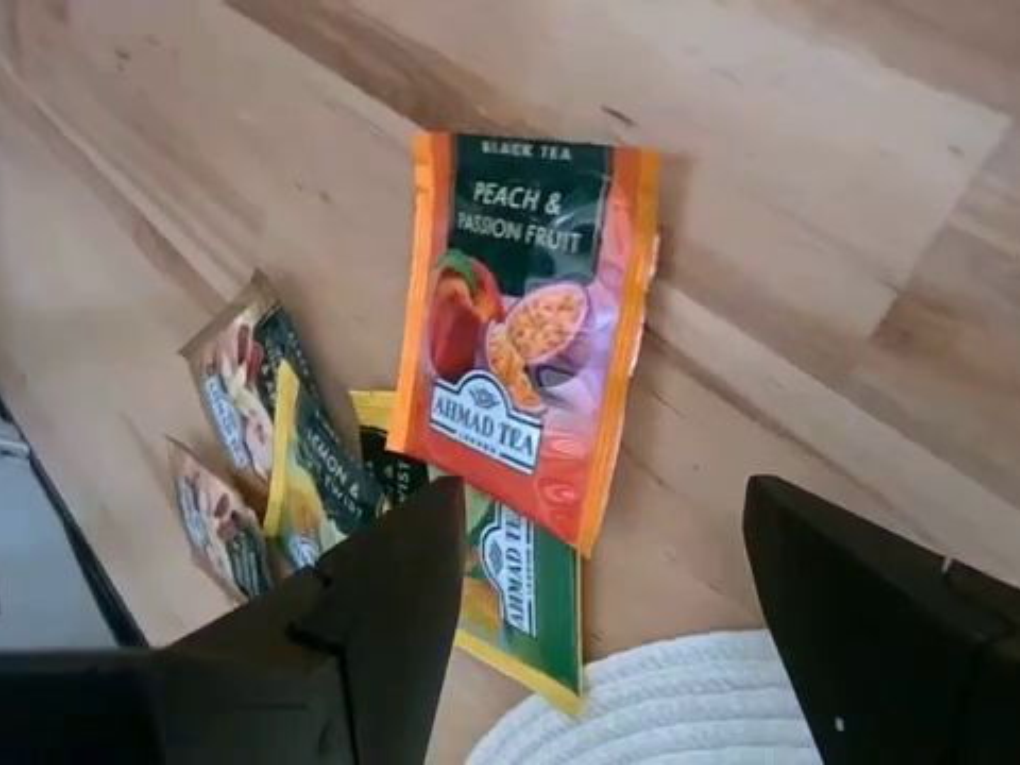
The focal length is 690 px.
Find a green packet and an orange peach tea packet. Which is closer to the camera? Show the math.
Green packet: at (519, 634), depth ≈ 16.0 cm
Orange peach tea packet: at (536, 209), depth ≈ 13.5 cm
Compare the depths: 13.5 < 16.0
Closer to the camera: orange peach tea packet
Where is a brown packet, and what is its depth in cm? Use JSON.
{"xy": [222, 521], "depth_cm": 25.1}
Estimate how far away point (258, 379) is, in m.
0.216
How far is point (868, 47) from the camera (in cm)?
9.6
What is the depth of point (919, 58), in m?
0.092
